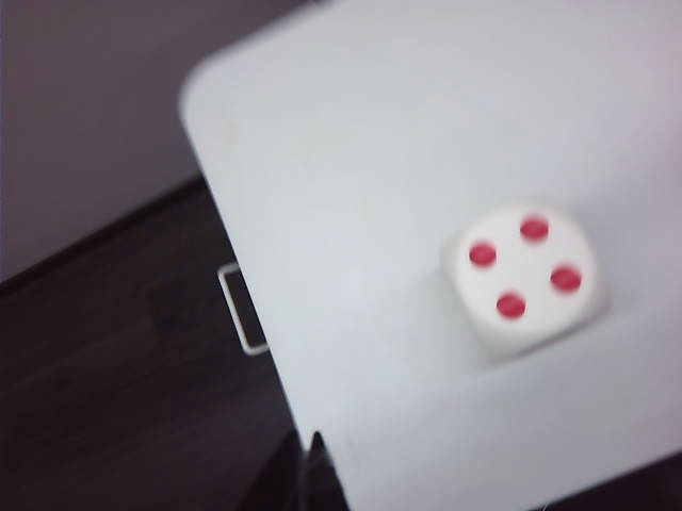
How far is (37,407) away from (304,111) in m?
1.318

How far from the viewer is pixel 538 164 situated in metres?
0.369

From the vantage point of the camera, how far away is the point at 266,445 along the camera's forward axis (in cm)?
112.7

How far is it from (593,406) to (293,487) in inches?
11.96

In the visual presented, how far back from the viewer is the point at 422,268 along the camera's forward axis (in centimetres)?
37.9

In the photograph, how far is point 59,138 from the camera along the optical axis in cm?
94.1

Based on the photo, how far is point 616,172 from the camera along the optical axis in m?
0.351

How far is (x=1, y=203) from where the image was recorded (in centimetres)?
105.0

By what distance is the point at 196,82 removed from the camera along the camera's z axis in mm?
484

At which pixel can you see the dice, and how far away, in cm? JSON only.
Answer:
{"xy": [525, 276], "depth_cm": 27.0}

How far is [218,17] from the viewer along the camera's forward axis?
82.9 centimetres

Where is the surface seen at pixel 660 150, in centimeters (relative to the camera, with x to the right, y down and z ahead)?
(22.0, -7.6, 34.5)

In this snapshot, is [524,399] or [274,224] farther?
[274,224]

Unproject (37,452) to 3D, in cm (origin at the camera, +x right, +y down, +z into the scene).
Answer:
(-83.6, 52.7, 129.7)

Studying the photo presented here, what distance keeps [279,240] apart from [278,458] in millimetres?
342

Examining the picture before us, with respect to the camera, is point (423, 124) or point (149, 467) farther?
point (149, 467)

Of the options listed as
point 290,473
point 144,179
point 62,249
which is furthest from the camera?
point 62,249

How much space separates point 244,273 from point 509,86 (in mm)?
269
